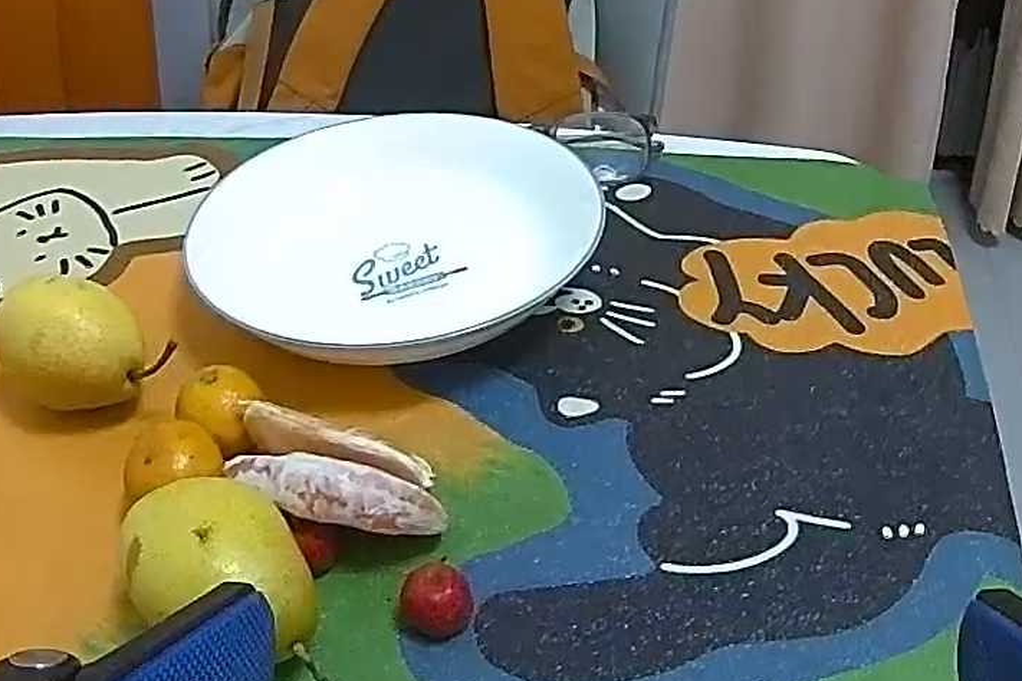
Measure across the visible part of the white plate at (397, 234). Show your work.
True size ≈ 20.7 cm
Opposite edges: (183, 249), (603, 231)
Size in pixels = √((603 − 183)² + (249 − 231)²) = 420 px
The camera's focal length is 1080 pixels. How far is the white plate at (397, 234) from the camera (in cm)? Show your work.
Distance = focal length × true size / size in pixels = 1080 × 20.7 / 420 = 53.2 cm
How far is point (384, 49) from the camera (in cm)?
87.0
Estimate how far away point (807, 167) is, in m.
0.632
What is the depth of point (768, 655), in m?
0.368
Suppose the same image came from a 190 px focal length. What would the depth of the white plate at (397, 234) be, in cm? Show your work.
Distance = focal length × true size / size in pixels = 190 × 20.7 / 420 = 9.4 cm
